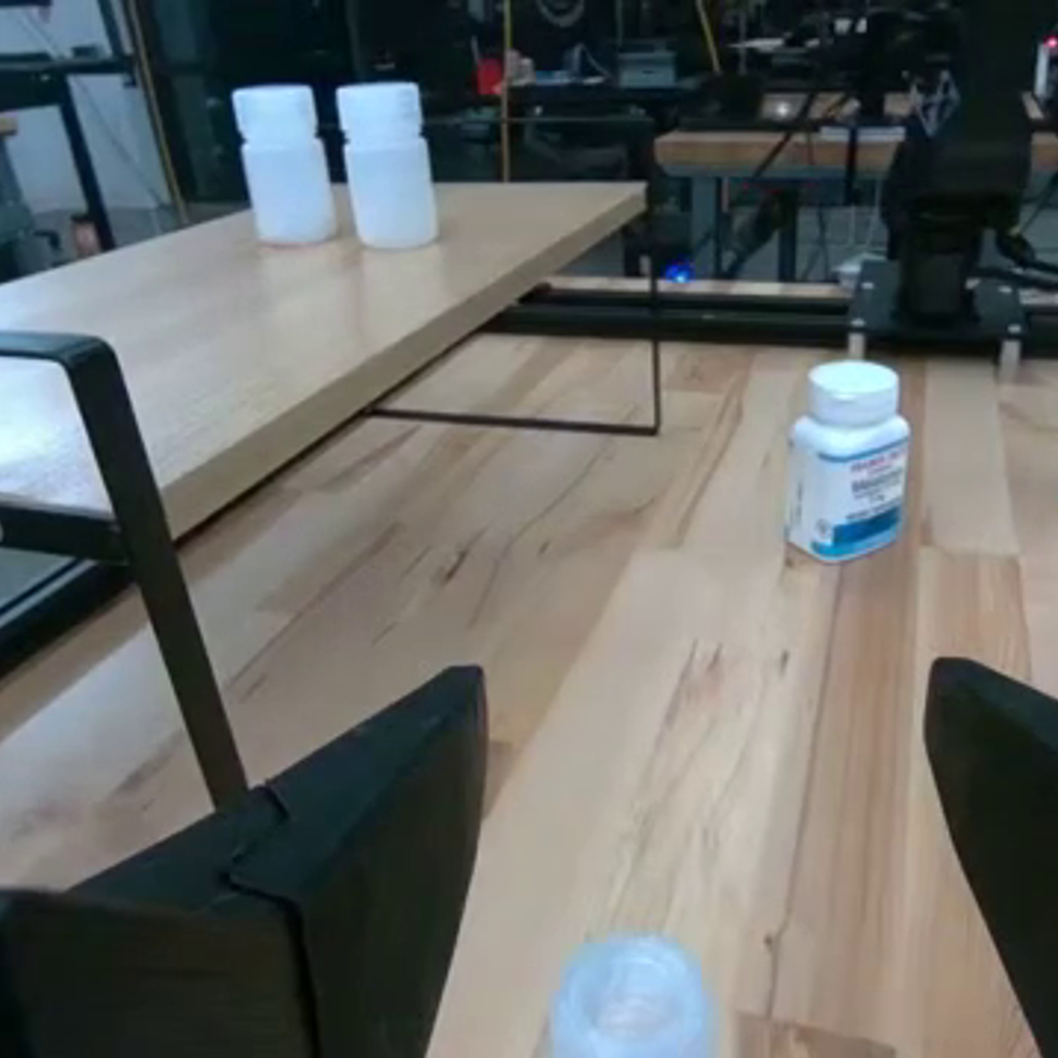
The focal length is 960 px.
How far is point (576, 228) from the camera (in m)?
0.419
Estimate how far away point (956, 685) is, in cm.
9.9
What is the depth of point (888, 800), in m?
0.311
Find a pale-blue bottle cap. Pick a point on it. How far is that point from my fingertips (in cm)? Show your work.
Where the fingertips would meet: at (705, 707), depth ~ 11.0 cm
Pale-blue bottle cap: at (632, 1000), depth ~ 18.7 cm
Forward = object depth - fingertip depth = 18.7 - 11.0 = 7.7 cm
Right of the fingertips ~ -0.7 cm
Down from the fingertips ~ 7.1 cm
Total distance = sqrt(forward**2 + right**2 + down**2) = sqrt(7.7**2 + (-0.7)**2 + 7.1**2) = 10.5 cm
